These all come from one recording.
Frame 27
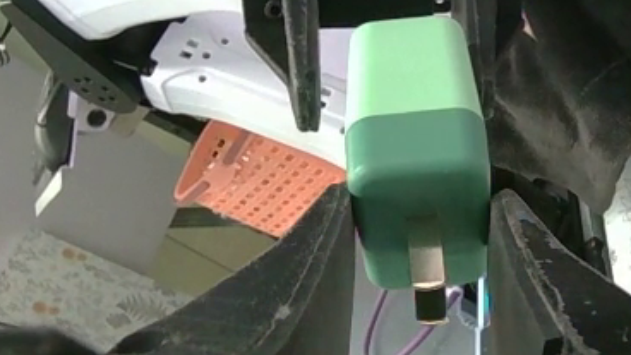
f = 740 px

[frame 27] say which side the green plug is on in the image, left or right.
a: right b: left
a
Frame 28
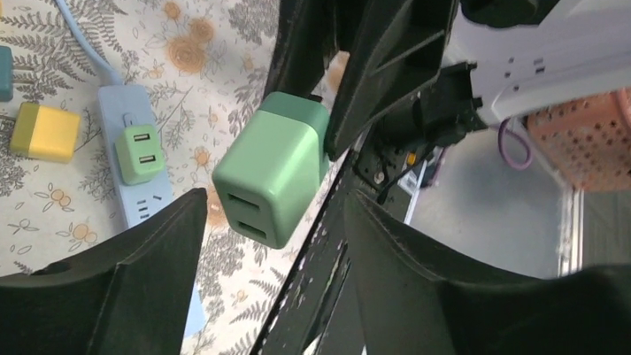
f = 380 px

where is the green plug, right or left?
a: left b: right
a
